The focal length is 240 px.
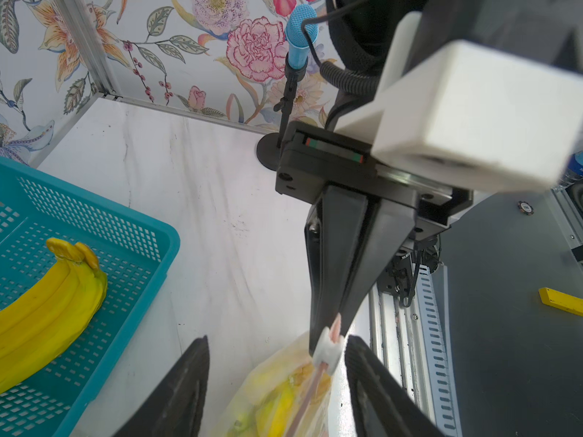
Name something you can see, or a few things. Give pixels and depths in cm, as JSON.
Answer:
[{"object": "basket", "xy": [166, 243], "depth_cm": 36.3}]

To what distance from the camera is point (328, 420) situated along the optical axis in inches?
14.47

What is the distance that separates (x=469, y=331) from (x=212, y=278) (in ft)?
1.583

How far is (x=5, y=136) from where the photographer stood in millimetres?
437

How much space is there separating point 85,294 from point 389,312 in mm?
483

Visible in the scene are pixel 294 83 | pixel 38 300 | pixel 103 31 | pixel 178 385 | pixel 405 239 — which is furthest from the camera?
pixel 103 31

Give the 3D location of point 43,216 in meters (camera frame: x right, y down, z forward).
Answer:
(-0.451, -0.003, 0.421)

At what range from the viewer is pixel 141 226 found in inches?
14.14

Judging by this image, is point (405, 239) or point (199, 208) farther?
point (199, 208)

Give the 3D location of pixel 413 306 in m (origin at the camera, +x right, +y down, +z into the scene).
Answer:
(0.228, 0.155, 0.480)

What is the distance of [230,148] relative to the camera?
23.40 inches

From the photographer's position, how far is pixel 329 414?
0.371m

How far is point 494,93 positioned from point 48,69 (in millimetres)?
775

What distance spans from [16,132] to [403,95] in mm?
711

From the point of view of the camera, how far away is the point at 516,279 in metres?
0.554

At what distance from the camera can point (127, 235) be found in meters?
0.387

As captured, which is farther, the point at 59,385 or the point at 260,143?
the point at 260,143

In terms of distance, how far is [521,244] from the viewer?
1.992 feet
